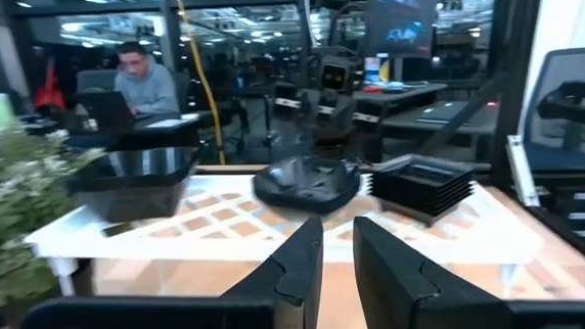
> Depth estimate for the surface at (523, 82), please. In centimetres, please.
62.8 centimetres
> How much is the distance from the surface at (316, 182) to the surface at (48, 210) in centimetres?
21.6 centimetres
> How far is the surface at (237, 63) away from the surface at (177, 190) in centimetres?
316.6 centimetres
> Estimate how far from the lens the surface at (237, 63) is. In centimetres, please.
324.8 centimetres
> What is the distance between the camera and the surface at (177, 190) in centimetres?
27.1 centimetres
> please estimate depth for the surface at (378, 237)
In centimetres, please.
8.6 centimetres
